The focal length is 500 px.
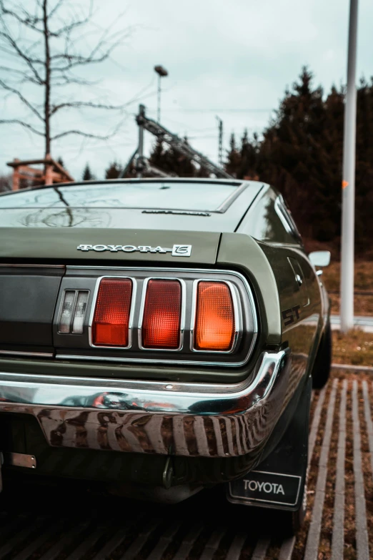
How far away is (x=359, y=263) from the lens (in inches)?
996

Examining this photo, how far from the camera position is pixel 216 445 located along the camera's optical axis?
1.34 m

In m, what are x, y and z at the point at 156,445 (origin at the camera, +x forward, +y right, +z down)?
(1.35, -0.08, 0.45)

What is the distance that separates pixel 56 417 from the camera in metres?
1.36

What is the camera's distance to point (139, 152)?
13.3 m

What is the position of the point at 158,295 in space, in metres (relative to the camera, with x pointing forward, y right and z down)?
(1.43, -0.08, 0.04)

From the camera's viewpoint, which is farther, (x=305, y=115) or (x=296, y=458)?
(x=305, y=115)

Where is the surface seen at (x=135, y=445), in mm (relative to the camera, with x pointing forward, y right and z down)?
(1356, -140, 451)

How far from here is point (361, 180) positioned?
27.8 m

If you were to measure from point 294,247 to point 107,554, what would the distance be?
155 cm

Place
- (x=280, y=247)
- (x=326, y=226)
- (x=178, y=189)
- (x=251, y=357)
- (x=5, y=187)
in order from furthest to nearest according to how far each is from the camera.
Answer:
(x=5, y=187)
(x=326, y=226)
(x=178, y=189)
(x=280, y=247)
(x=251, y=357)

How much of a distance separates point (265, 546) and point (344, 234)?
237 inches

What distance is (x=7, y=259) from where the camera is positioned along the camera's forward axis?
1546 mm

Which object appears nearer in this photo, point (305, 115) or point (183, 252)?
point (183, 252)

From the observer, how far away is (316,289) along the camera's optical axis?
8.95ft

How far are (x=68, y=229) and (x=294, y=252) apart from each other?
3.62 feet

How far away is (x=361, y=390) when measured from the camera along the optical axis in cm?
466

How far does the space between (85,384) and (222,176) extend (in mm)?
18490

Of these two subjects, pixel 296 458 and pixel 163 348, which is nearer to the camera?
pixel 163 348

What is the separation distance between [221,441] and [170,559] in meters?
0.88

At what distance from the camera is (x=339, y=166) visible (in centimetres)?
2819

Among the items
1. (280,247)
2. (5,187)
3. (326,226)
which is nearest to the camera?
(280,247)

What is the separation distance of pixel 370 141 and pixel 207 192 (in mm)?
29945
